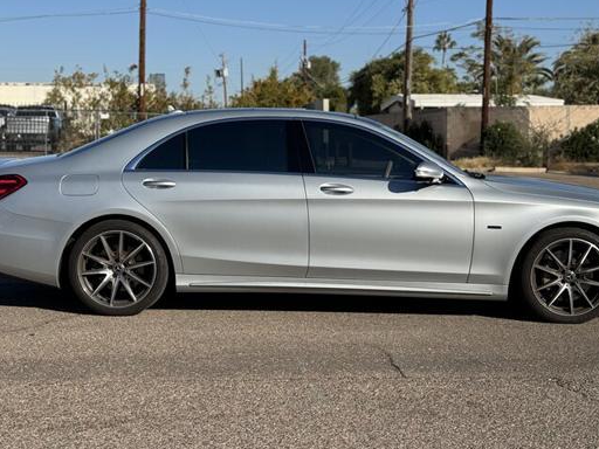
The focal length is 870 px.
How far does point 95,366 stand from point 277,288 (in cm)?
171

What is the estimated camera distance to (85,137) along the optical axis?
32180mm

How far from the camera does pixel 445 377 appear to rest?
527cm

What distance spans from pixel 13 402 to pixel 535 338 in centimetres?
359

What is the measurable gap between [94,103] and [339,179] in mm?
31919

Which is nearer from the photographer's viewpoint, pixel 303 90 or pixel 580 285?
pixel 580 285

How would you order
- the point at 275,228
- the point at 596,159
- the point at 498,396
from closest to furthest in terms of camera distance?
the point at 498,396 → the point at 275,228 → the point at 596,159

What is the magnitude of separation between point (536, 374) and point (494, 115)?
3580 cm

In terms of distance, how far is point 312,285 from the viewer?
21.7 ft

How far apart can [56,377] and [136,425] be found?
3.23 ft

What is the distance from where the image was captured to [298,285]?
6615mm

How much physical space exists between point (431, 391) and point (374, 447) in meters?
0.94

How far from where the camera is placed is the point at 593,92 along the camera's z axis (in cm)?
5818

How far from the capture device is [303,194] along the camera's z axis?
6.54 m

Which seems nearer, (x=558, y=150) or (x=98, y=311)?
(x=98, y=311)

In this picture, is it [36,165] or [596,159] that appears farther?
[596,159]

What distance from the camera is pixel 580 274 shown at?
662 centimetres

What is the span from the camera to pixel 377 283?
6592mm

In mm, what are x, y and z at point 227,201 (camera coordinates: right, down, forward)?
(-542, -172, 6575)

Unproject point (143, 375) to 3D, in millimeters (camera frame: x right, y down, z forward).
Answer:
(-931, 904, 5207)

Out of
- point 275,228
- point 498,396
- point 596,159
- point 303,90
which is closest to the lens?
point 498,396

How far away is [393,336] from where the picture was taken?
6.22m

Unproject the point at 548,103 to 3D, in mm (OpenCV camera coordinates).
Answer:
(14033, -6835, 48957)
